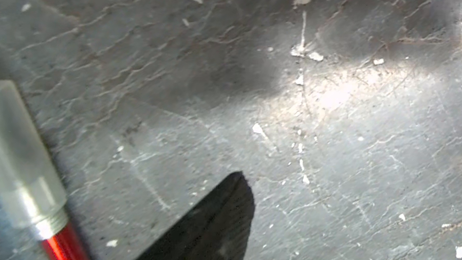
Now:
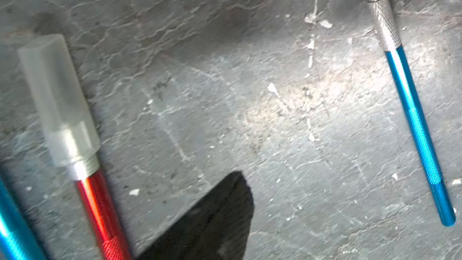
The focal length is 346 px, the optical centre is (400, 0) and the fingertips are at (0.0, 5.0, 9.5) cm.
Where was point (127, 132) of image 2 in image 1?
[97, 182]
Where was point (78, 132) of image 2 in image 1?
[37, 189]
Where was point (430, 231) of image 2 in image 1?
out of view
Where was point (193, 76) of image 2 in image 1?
[166, 119]
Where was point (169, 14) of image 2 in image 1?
[133, 53]
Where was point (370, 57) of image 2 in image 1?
[369, 91]
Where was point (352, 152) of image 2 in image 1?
[353, 194]
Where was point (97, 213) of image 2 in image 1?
out of view
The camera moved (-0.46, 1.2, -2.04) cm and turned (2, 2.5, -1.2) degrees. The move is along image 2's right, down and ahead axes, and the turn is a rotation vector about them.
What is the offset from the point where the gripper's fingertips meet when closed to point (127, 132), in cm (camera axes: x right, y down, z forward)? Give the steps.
In image 1: (97, 182)
Lens distortion: small
Corrected for the turn = (97, 182) rotated by (-2, -2.5, 1.2) degrees = (59, 199)
Shift in x = 59 - 127 = -68 px
Pixels from centre = 59 - 400 = -341 px
Depth = (focal length * move right - pixels from centre * move ahead) / shift = (346 * (-0.46) - (-341) * (-2.04)) / (-68) = (-159.16 - 695.64) / (-68) = -854.8 / (-68) = 12.6 cm
Right of the camera: about -10.0 cm
Down from the camera: about 4.5 cm
Offset = (right, down, depth) - fingertips = (-10.0, 4.5, 12.6) - (0.0, 5.0, 9.5) = (-10.0, -0.5, 3.1) cm
Would the fingertips close on that exact spot? no
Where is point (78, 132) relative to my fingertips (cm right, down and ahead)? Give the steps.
In image 1: (37, 189)
Lens distortion: small
Corrected for the turn = (37, 189) rotated by (-2, -2.5, 1.2) degrees = (-9, 207)
Shift in x = -9 - 78 = -87 px
Pixels from centre = -9 - 400 = -409 px
Depth = (focal length * move right - pixels from centre * move ahead) / shift = (346 * (-0.46) - (-409) * (-2.04)) / (-87) = (-159.16 - 834.36) / (-87) = -993.52 / (-87) = 11.4 cm
Right of the camera: about -10.6 cm
Down from the camera: about 4.1 cm
Offset = (right, down, depth) - fingertips = (-10.6, 4.1, 11.4) - (0.0, 5.0, 9.5) = (-10.6, -0.9, 1.9) cm
Would the fingertips close on that exact spot? no
